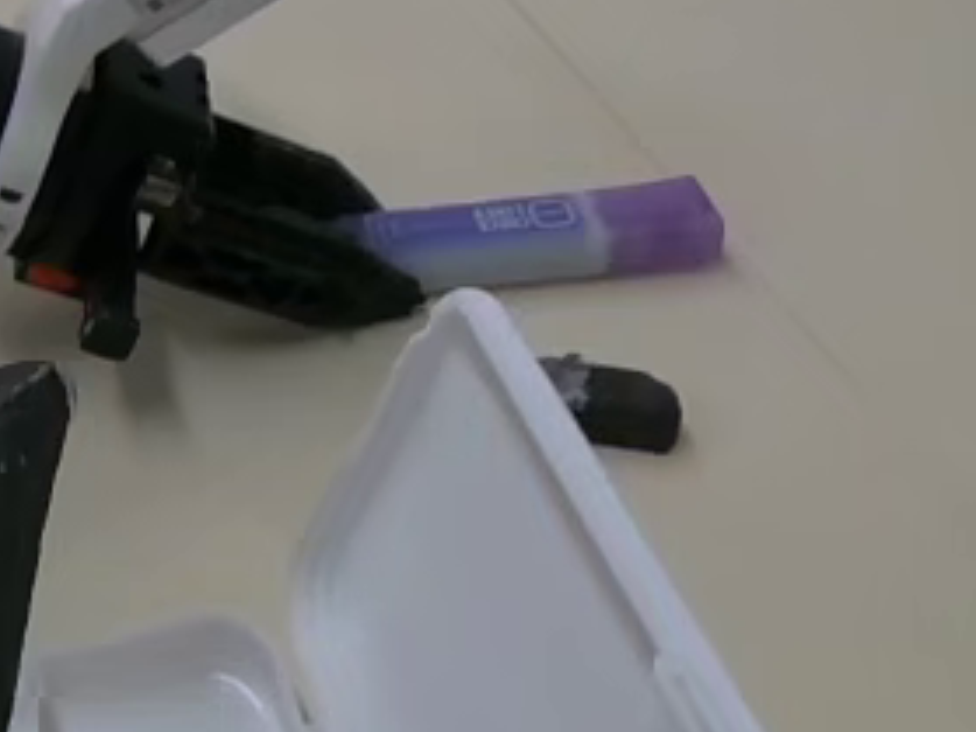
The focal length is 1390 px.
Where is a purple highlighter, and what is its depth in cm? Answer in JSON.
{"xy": [645, 229], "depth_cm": 39.2}
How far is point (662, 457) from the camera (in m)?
0.34
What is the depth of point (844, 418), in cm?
35.4
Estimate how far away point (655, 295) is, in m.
0.39
